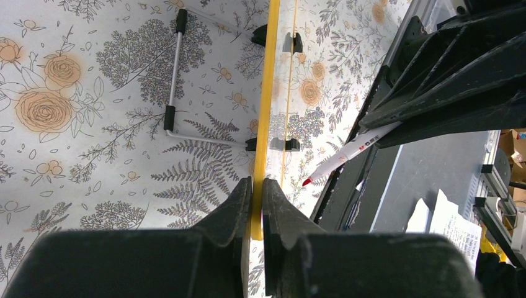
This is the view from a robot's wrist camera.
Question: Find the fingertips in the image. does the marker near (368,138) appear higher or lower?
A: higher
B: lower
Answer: A

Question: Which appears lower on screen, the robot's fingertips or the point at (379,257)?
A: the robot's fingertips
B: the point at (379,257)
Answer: B

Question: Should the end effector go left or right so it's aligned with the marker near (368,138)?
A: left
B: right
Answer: B

